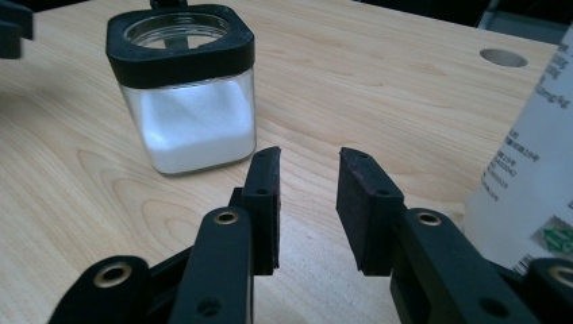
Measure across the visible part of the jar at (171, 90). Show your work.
Real size ≈ 6.8 cm
Endpoints: (123, 95), (252, 82)
Apparent size = √((252 − 123)² + (95 − 82)²) = 130 px
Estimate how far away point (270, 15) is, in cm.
42.0
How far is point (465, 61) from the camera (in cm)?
32.9
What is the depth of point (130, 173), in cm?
19.2
